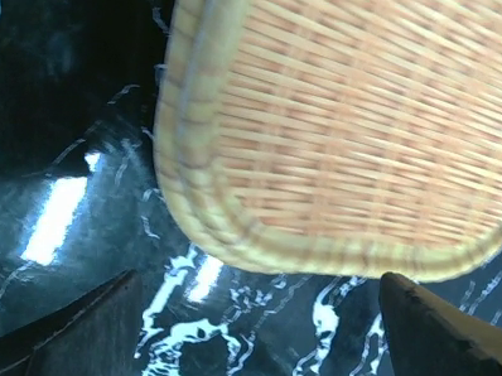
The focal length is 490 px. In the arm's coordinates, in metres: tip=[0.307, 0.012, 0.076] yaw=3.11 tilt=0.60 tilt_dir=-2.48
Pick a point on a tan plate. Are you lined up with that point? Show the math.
Tan plate: pixel (385, 88)
Spot straight below the gripper: (227, 239)
Offset right in the picture: about 0.076 m
Offset up in the picture: about 0.040 m
Picture right, in the arm's axes = (cos(yaw), sin(yaw)) = (cos(3.11), sin(3.11)) = (-1.000, 0.032)
Picture up, in the arm's axes = (-sin(yaw), cos(yaw)) = (-0.032, -1.000)
Move = offset right * picture right + offset up * picture up = 0.076 * (-1.000, 0.032) + 0.040 * (-0.032, -1.000) = (-0.077, -0.038) m
New position = tip + move = (0.307, 0.012) + (-0.077, -0.038) = (0.230, -0.026) m
Length of the move = sqrt((-0.077)^2 + (-0.038)^2) = 0.086 m
Lined up (within 0.02 m)? 0.086 >= 0.02, so no
